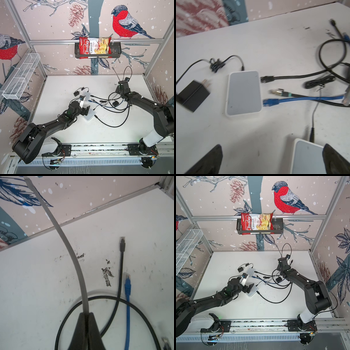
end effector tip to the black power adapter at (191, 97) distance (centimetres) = 18
